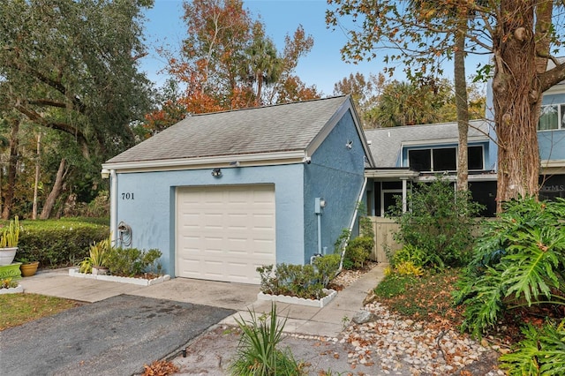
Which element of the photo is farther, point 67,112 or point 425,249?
point 67,112

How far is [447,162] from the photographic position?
1712cm

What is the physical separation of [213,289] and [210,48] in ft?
61.6

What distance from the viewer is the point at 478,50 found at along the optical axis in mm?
6844

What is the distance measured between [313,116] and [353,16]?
245cm

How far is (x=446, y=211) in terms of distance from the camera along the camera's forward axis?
7.89m

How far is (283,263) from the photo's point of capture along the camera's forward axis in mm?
6684

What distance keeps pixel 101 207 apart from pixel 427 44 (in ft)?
71.4

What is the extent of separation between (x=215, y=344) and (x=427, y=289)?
402cm

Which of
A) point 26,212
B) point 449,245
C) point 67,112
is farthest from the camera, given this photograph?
point 26,212

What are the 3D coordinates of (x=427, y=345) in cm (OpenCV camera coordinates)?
(182, 197, 418)

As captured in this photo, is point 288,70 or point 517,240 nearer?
point 517,240

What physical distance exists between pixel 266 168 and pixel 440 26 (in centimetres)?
457

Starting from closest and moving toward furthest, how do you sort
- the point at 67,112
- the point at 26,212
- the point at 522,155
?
the point at 522,155, the point at 67,112, the point at 26,212

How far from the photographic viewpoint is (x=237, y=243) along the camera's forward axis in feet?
25.1

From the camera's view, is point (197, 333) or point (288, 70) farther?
point (288, 70)

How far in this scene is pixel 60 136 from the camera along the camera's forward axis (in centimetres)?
1598

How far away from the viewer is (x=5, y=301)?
6258 millimetres

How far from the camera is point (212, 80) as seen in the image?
23109mm

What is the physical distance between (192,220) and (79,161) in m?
10.1

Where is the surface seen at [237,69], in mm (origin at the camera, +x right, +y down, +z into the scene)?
(-3143, -8208, 23125)

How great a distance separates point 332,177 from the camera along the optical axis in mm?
8422

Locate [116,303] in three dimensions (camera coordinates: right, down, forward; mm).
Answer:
(-3064, 2122, 6160)
